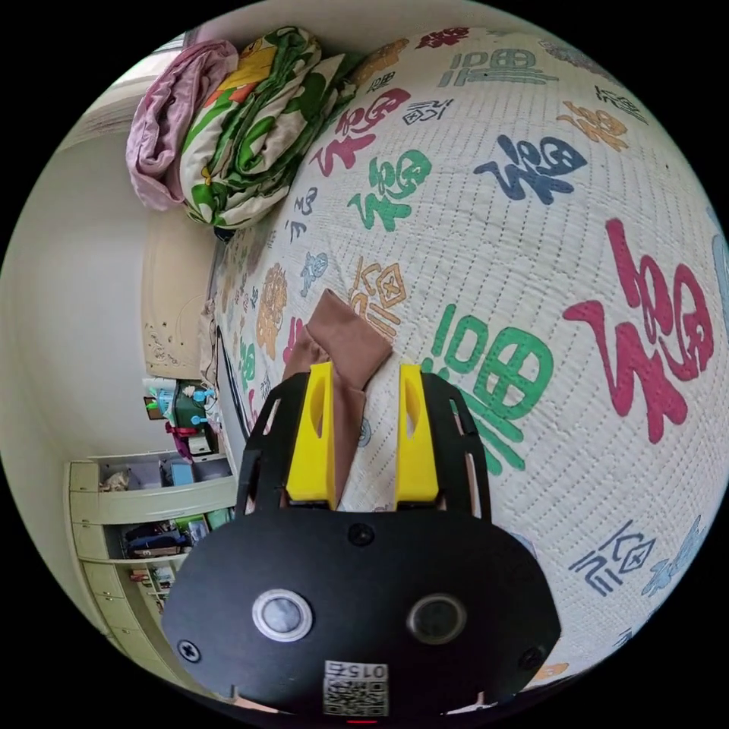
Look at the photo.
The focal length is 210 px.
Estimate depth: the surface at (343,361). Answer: 1.0 ft
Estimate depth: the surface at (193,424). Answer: 7.1 ft
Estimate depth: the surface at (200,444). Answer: 7.6 ft
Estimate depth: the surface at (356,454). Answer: 1.0 ft
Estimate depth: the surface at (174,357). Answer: 6.2 ft
